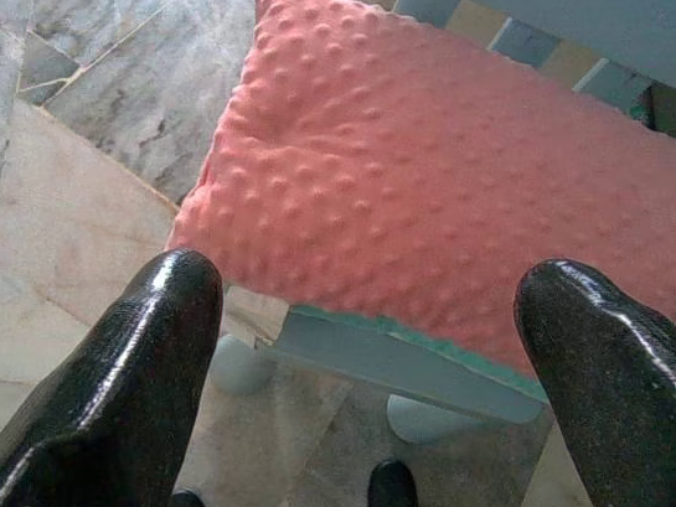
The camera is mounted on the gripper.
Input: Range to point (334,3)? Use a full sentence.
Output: The camera sees point (334,3) at a depth of 36.7 centimeters.
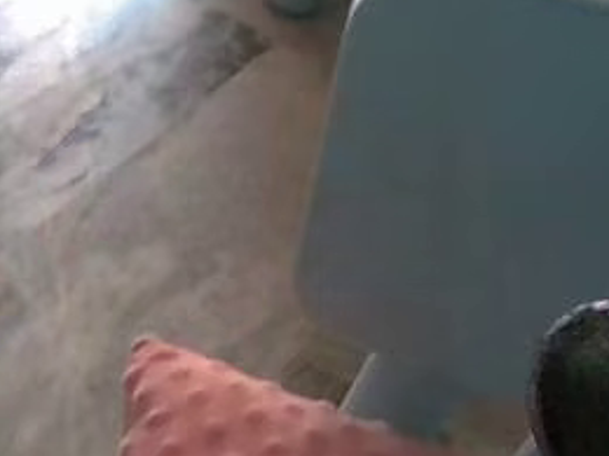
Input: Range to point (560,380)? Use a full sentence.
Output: The camera sees point (560,380) at a depth of 10.3 centimeters.
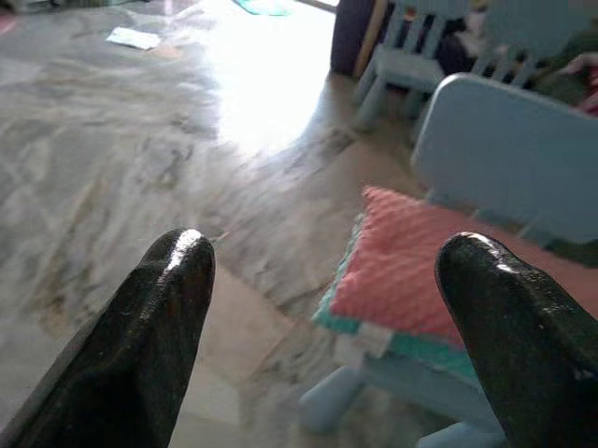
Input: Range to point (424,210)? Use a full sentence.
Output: The camera sees point (424,210) at a depth of 63.0 centimeters.
